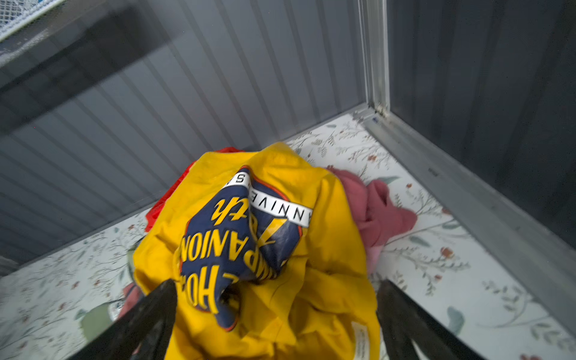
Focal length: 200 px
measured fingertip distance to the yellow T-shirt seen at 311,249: 14.0 cm
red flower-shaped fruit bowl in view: no
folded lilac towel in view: no
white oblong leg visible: no
